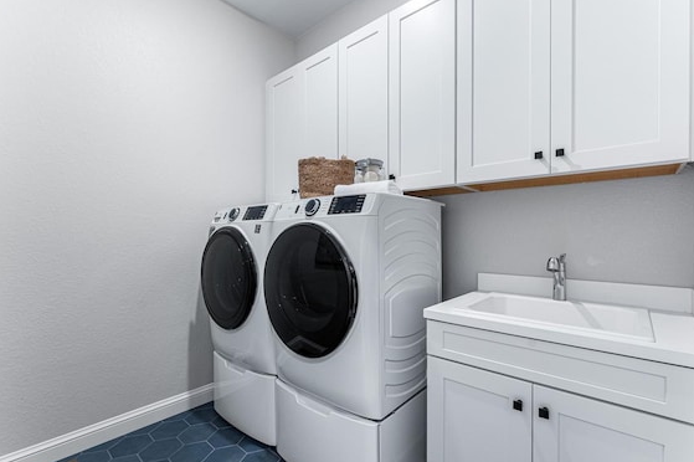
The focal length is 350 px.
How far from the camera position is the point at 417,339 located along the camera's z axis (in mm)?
1641

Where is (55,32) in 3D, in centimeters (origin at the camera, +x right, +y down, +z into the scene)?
(-149, -102, 191)

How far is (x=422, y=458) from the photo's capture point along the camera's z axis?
1.66m

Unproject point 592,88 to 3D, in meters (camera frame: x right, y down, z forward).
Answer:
(0.90, -0.52, 1.25)

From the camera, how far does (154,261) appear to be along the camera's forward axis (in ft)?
7.35

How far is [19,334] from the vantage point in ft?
5.86

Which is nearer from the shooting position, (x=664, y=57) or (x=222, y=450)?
(x=664, y=57)

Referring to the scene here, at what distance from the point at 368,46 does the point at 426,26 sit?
1.29 feet

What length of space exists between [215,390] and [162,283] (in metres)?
0.75

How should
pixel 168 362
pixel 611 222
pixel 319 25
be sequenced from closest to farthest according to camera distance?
pixel 611 222 → pixel 168 362 → pixel 319 25

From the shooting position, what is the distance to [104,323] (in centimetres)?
204

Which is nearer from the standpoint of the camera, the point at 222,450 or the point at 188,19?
the point at 222,450

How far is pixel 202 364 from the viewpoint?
8.03 ft

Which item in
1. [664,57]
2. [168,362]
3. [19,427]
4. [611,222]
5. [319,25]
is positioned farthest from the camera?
[319,25]

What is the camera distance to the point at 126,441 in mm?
2017

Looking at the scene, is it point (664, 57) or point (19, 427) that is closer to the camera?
point (664, 57)

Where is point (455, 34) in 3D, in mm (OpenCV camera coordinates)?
(507, -913, 1630)

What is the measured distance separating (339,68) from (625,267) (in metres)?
1.84

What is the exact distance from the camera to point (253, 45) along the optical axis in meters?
2.77

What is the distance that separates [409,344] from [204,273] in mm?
1327

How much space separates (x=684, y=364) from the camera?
87 centimetres

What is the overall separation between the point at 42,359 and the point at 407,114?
2239 millimetres

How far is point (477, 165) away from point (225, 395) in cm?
191
